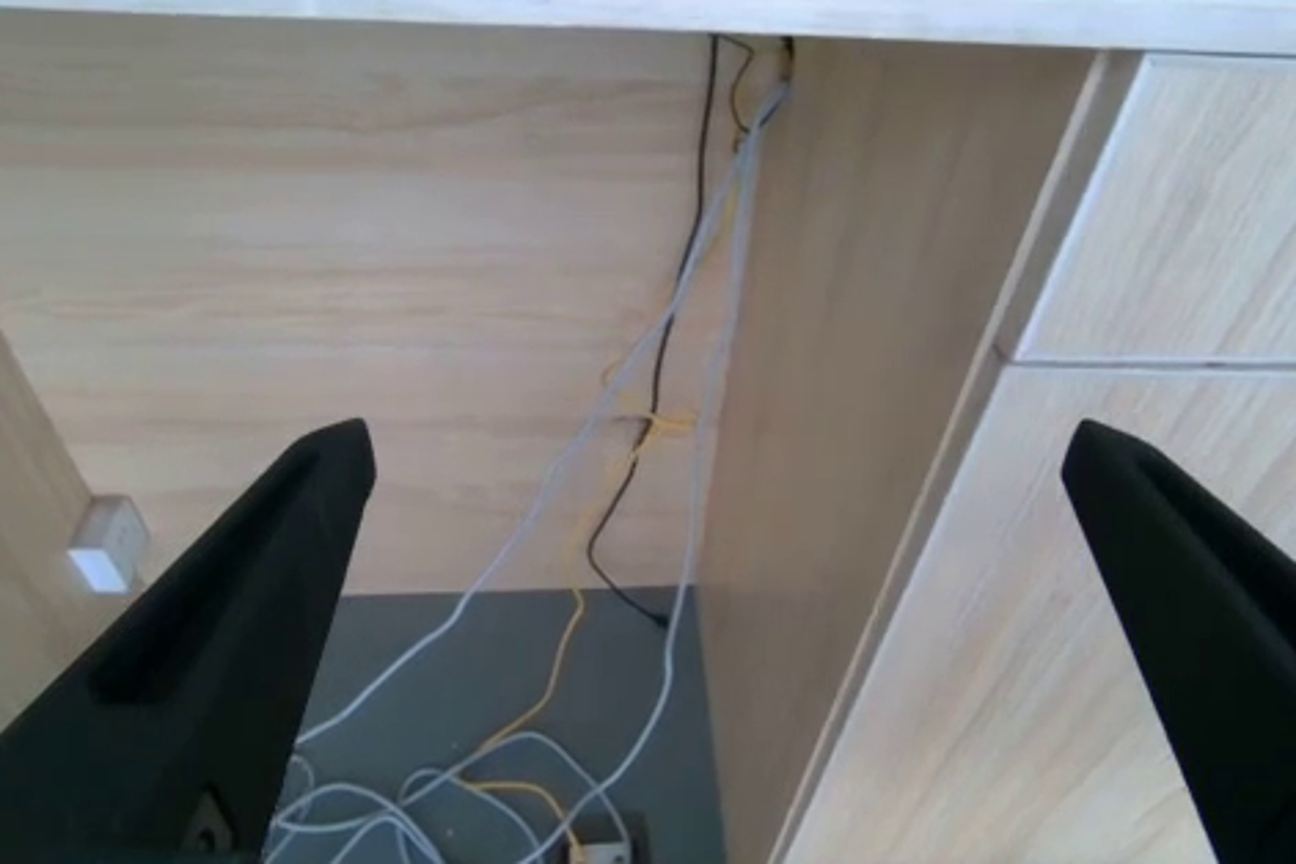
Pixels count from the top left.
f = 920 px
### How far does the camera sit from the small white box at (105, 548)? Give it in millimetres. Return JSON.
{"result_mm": 1016}

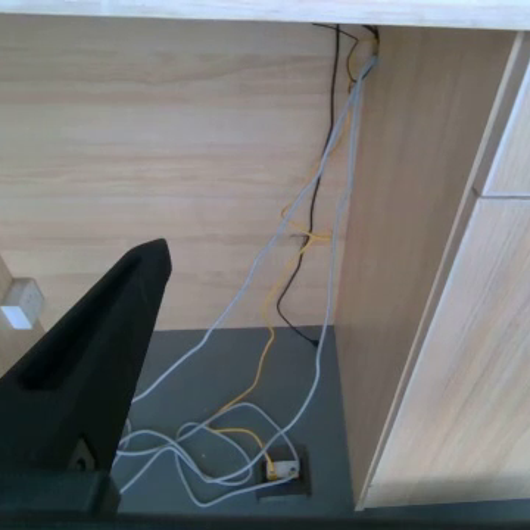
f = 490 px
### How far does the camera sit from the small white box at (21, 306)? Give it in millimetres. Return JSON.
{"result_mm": 1029}

